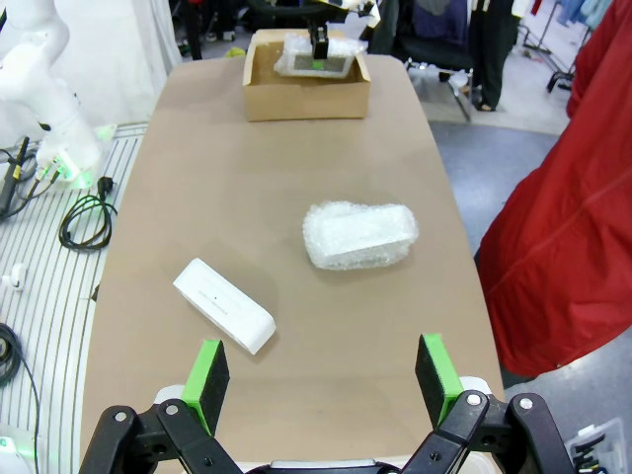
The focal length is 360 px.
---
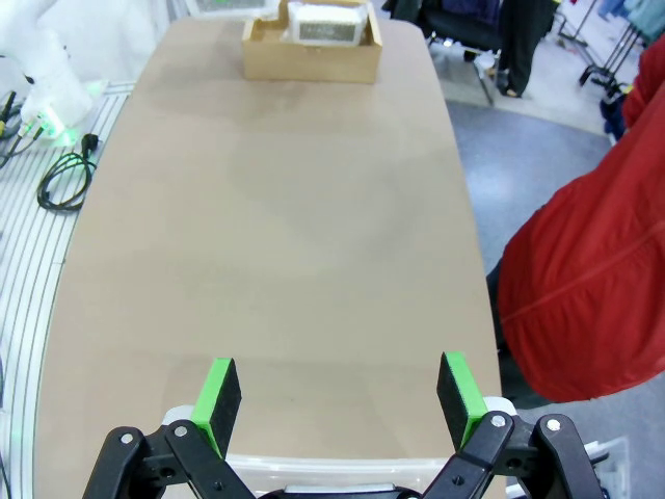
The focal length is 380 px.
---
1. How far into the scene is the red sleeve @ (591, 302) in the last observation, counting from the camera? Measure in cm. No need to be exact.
Around 42 cm
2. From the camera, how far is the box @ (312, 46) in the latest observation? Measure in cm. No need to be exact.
Around 58 cm
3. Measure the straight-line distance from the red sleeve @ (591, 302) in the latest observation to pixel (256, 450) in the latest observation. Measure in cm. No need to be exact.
Around 46 cm
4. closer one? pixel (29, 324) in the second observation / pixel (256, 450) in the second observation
Pixel (256, 450) in the second observation
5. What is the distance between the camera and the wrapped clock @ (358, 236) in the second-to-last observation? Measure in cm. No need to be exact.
Around 46 cm
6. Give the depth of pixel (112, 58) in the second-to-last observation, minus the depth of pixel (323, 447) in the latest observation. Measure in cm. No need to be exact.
108 cm
